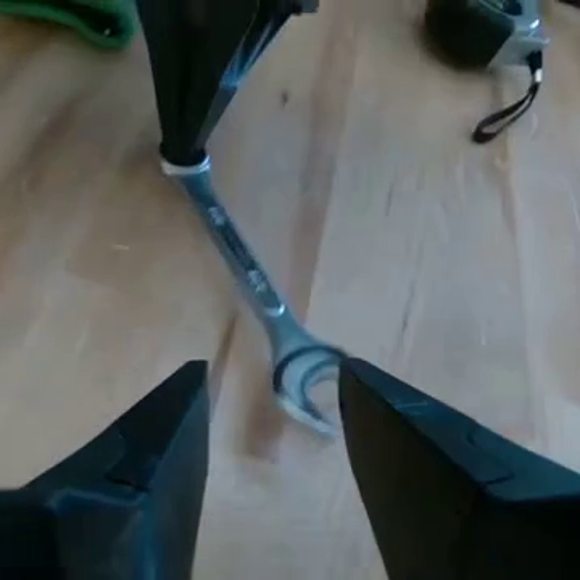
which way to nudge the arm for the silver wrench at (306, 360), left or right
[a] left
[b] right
[b]
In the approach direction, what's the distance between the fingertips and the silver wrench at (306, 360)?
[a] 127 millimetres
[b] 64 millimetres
[b]
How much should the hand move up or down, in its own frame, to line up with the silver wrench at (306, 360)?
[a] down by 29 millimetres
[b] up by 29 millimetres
[a]
